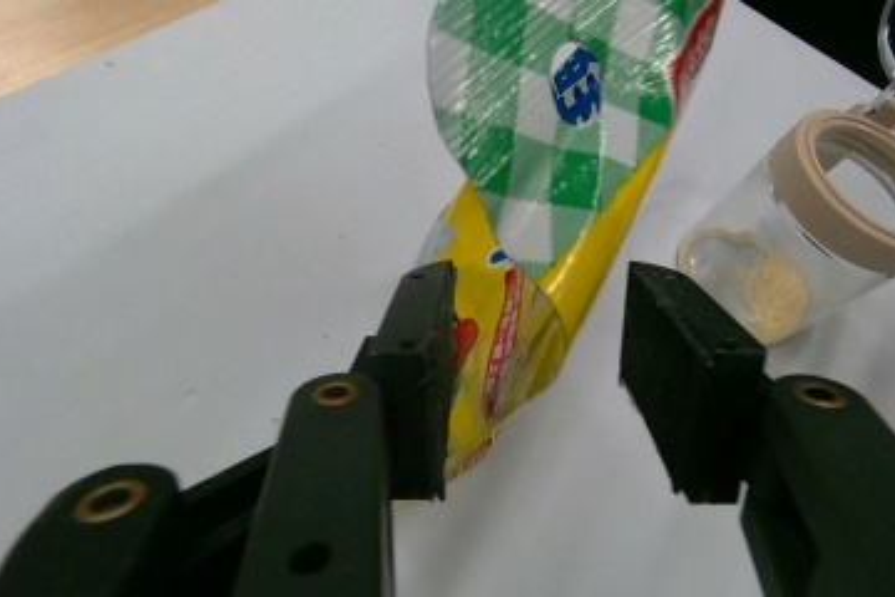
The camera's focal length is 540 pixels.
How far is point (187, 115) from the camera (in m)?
0.263
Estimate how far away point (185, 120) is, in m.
0.261
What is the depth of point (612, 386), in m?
0.252
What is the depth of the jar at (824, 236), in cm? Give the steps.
Physical span ≈ 7.1 cm
Opposite edges: (753, 166), (874, 285)
Span in pixels = sqrt((874 - 753)^2 + (285 - 166)^2) = 170 px
Depth = focal length * physical span / span in pixels = 540 * 7.1 / 170 = 22.6 cm
